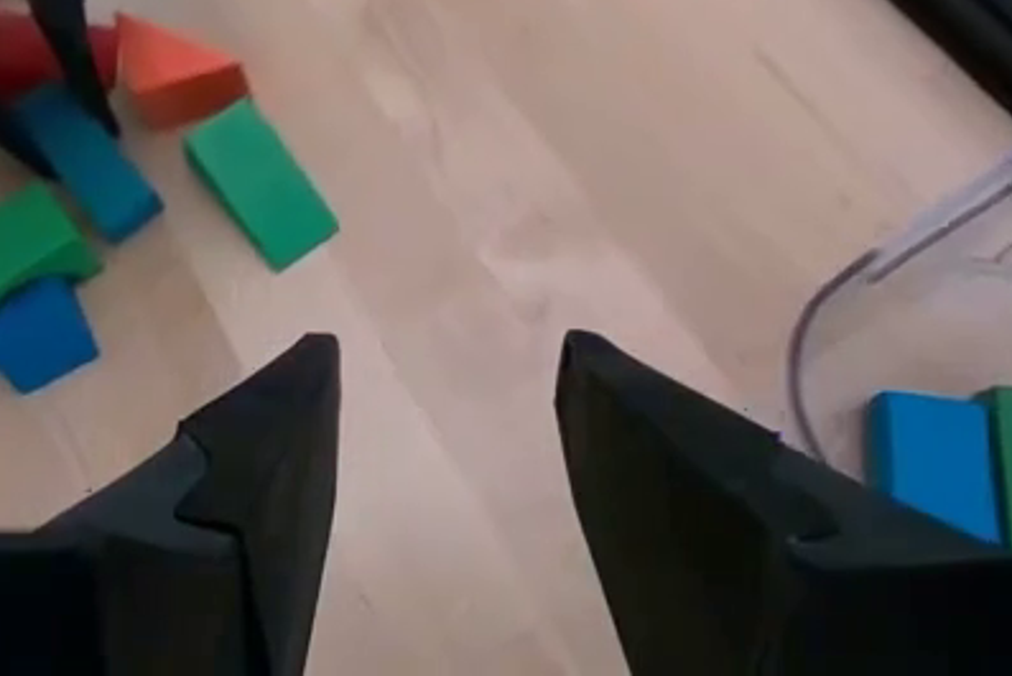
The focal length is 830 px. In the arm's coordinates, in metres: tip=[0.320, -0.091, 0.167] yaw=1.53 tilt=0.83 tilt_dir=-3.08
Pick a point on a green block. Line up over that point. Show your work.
Green block: at (238, 154)
Where the gripper would land: (474, 519)
Offset right in the image: about -0.081 m
Offset up in the image: about 0.124 m
Image right, in the arm's axes = (cos(yaw), sin(yaw)) = (cos(1.53), sin(1.53)) = (0.041, 0.999)
Image up, in the arm's axes = (-sin(yaw), cos(yaw)) = (-0.999, 0.041)
Move = offset right * image right + offset up * image up = -0.081 * (0.041, 0.999) + 0.124 * (-0.999, 0.041) = (-0.127, -0.076) m
New position = tip + move = (0.320, -0.091) + (-0.127, -0.076) = (0.193, -0.167) m
Distance to move = sqrt((-0.127)^2 + (-0.076)^2) = 0.148 m
Lined up before moving (within 0.02 m)? 0.148 >= 0.02, so no
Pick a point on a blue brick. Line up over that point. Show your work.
Blue brick: at (929, 457)
Where the gripper would land: (474, 519)
Offset right in the image: about 0.136 m
Offset up in the image: about 0.016 m
Image right, in the arm's axes = (cos(yaw), sin(yaw)) = (cos(1.53), sin(1.53)) = (0.041, 0.999)
Image up, in the arm's axes = (-sin(yaw), cos(yaw)) = (-0.999, 0.041)
Move = offset right * image right + offset up * image up = 0.136 * (0.041, 0.999) + 0.016 * (-0.999, 0.041) = (-0.010, 0.137) m
New position = tip + move = (0.320, -0.091) + (-0.010, 0.137) = (0.310, 0.046) m
Distance to move = sqrt((-0.010)^2 + 0.137^2) = 0.137 m
Lined up before moving (within 0.02 m)? 0.137 >= 0.02, so no
